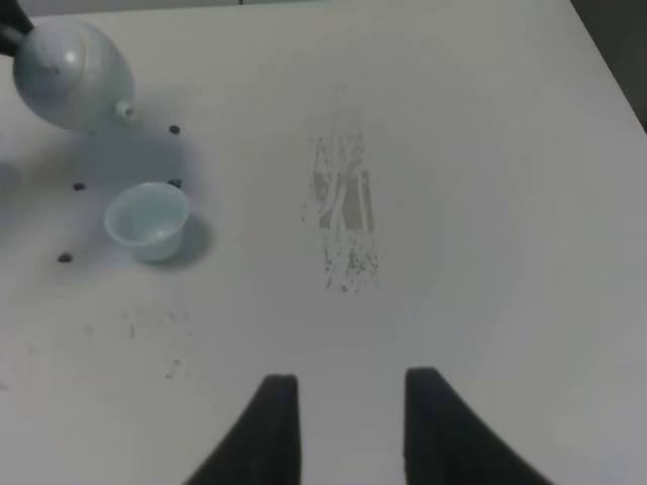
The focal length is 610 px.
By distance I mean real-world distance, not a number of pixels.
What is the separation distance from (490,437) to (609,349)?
34.4 cm

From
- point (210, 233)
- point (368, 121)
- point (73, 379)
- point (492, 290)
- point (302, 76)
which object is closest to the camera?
point (73, 379)

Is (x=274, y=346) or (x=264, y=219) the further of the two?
(x=264, y=219)

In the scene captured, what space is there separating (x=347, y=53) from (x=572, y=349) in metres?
0.372

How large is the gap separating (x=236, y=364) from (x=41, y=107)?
20.6 centimetres

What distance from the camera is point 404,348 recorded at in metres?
0.398

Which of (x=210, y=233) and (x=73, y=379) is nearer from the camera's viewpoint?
(x=73, y=379)

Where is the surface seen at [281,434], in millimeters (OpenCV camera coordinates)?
(-6, 28, 91)

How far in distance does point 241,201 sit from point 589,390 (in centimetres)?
28.4

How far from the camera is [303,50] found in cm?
62.7

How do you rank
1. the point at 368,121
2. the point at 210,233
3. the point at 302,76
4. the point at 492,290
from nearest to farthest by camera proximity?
the point at 492,290
the point at 210,233
the point at 368,121
the point at 302,76

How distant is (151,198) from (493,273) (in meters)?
0.252

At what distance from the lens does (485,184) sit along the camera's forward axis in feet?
1.611

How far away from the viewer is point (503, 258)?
0.442 metres

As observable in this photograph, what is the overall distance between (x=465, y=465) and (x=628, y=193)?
0.457 m

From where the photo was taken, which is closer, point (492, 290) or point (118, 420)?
point (118, 420)

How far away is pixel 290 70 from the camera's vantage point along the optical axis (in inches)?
23.81

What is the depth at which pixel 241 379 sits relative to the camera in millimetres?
388

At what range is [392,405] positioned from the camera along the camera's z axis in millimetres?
372

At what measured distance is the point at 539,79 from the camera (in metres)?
0.577

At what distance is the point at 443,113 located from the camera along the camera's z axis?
1.808 feet

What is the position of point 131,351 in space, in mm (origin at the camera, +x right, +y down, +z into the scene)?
(-126, 69, 405)

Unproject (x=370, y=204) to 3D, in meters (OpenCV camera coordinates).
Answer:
(0.038, -0.033, 0.483)
